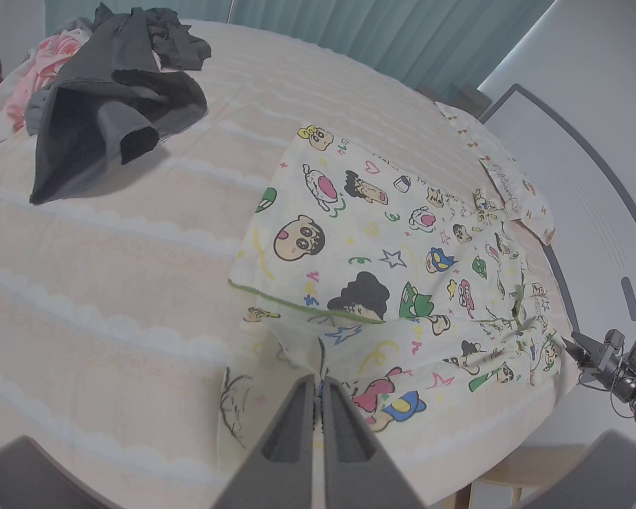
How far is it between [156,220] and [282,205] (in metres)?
0.108

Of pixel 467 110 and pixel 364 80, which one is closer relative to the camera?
pixel 364 80

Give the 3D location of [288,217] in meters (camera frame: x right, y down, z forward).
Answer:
(-0.026, -0.033, 0.186)

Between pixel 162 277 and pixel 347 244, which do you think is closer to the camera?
pixel 162 277

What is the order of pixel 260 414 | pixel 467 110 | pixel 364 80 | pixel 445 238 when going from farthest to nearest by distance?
pixel 467 110 > pixel 364 80 > pixel 445 238 > pixel 260 414

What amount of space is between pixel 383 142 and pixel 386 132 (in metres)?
0.058

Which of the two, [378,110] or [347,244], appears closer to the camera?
[347,244]

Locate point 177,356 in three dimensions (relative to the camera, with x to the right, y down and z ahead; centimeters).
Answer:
(-8.7, 6.1, 10.6)

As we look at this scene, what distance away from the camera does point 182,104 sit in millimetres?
213

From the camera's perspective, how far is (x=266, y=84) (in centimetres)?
32.6

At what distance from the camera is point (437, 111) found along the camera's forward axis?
815 mm

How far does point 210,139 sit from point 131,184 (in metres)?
0.097

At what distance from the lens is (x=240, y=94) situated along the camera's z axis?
0.910 ft

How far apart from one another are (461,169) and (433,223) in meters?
0.365

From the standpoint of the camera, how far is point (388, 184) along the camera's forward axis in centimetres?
27.7

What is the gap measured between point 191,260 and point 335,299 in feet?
0.368

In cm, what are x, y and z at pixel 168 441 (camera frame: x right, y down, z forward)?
(-8.8, 10.8, 7.8)

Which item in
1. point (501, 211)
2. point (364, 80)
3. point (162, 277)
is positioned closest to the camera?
point (162, 277)

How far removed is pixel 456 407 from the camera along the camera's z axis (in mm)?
152

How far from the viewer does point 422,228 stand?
0.830 feet

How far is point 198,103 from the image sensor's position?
21.4 cm

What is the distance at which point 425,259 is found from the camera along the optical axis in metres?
0.226

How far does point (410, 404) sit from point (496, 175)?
0.788 metres
